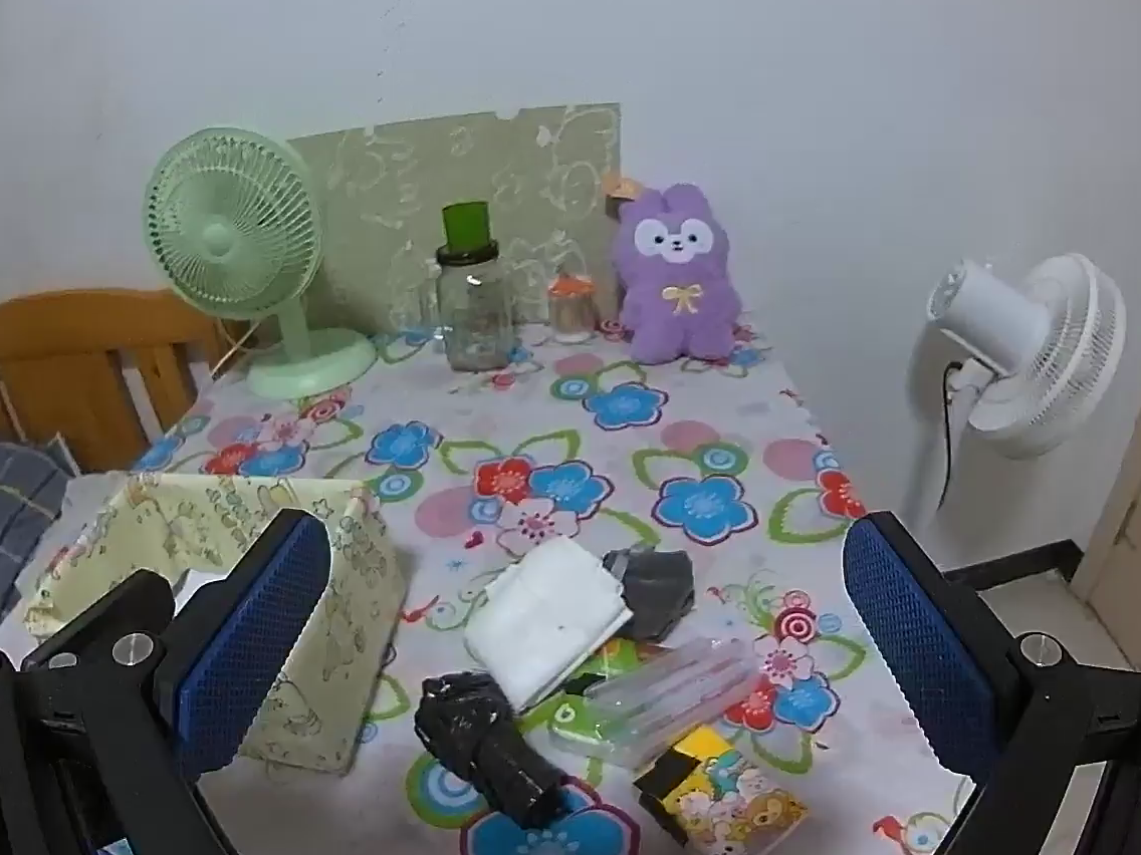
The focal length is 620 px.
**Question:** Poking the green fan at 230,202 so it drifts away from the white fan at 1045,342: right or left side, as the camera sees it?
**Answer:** right

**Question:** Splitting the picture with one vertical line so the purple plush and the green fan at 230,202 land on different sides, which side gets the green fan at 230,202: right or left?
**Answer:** left

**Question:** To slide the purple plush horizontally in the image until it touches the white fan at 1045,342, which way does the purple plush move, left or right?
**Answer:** right

